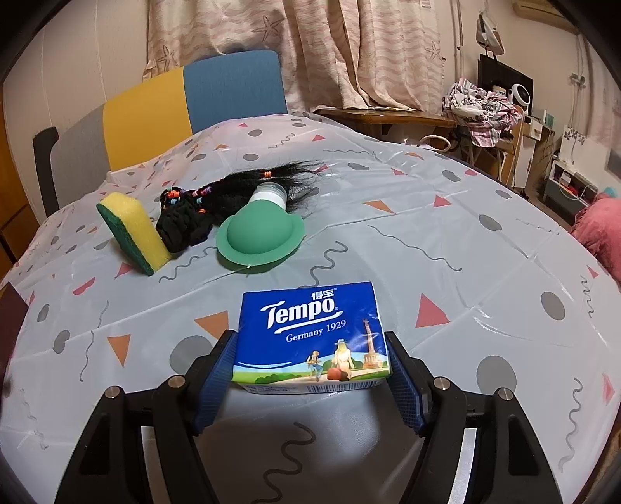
Question: How far back from the lens is point x=182, y=337? Give it in centimetres.
Answer: 14.0 cm

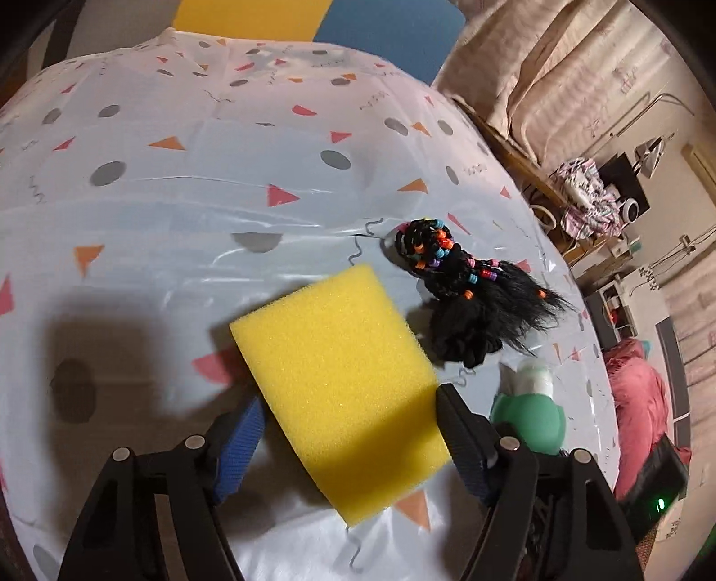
Question: How far back from the lens is point x=365, y=434? Give it in centimetres.
Answer: 10.0 cm

